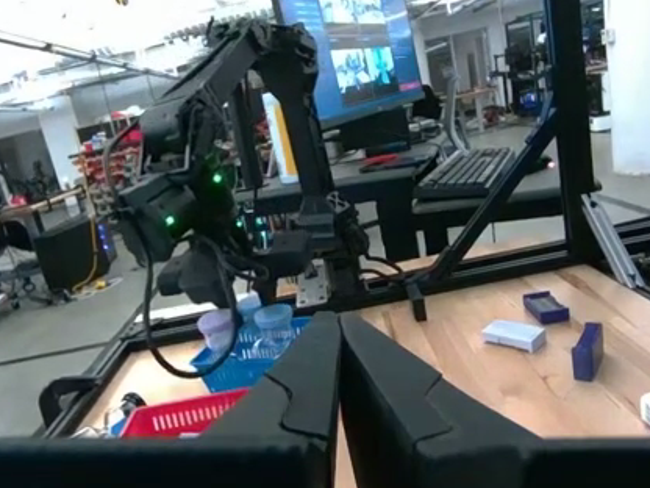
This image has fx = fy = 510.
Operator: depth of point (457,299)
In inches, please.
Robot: 27.3 inches
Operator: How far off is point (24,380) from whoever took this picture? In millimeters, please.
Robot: 2195 millimeters
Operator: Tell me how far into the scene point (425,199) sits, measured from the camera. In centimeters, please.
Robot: 97.8 centimeters
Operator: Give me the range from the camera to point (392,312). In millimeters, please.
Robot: 698 millimeters
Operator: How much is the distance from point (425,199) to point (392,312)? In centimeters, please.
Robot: 34.6 centimeters
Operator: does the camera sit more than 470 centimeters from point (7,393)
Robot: no
